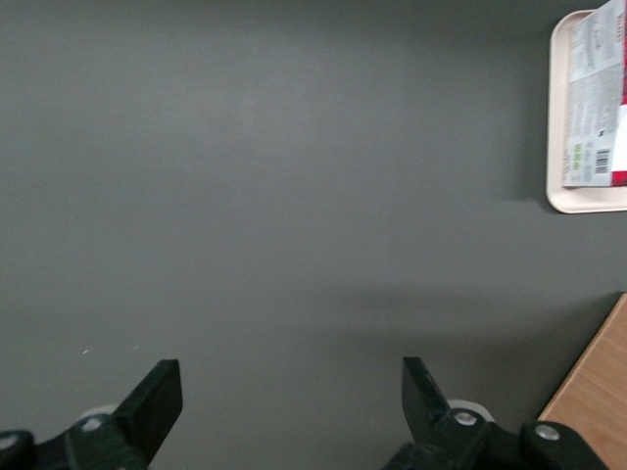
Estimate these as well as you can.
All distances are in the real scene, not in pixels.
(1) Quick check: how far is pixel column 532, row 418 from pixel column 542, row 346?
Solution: 4.6 in.
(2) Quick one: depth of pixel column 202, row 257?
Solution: 22.1 in.
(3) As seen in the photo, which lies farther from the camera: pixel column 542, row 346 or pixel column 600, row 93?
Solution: Pixel column 542, row 346.
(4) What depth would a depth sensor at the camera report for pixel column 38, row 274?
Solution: 22.5 in.
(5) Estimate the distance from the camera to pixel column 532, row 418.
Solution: 22.9 in.
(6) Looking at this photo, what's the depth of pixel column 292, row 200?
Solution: 21.6 in.
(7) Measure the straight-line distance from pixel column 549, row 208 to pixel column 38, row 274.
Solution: 30.0 in.
